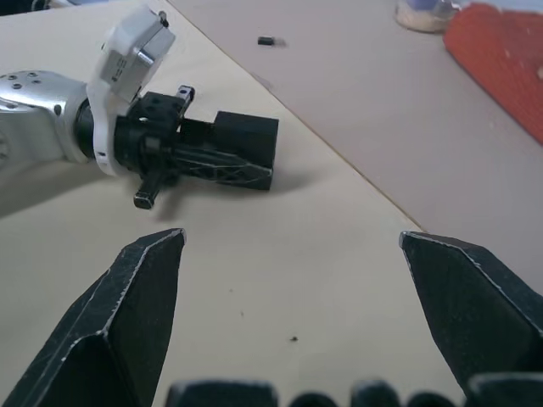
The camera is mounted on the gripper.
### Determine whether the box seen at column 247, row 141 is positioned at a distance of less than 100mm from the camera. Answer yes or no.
No

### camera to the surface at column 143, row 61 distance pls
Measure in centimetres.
19.3

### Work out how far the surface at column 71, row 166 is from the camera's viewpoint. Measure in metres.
0.267

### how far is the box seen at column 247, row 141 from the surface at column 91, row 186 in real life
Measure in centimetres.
12.4

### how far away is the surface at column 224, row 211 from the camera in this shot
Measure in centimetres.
24.4

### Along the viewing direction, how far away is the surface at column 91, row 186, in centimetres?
25.3

